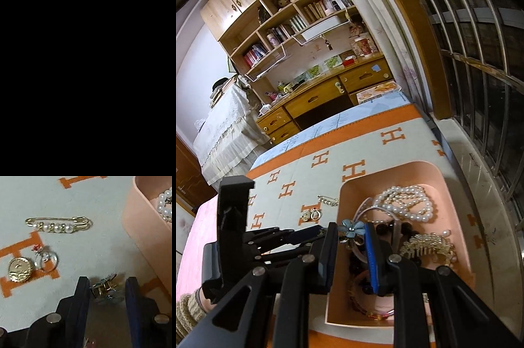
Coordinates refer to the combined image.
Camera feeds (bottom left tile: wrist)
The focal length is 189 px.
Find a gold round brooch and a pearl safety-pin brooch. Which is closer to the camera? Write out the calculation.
Gold round brooch: at (19, 270), depth: about 12.9 cm
Pearl safety-pin brooch: at (59, 225), depth: about 15.1 cm
Depths: 12.9 < 15.1
Closer: gold round brooch
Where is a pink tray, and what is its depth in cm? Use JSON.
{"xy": [136, 224], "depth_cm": 13.8}
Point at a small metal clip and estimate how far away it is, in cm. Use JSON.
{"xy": [105, 290], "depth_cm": 12.2}
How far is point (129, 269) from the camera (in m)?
0.141
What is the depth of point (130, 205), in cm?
13.5
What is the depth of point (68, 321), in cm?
7.8
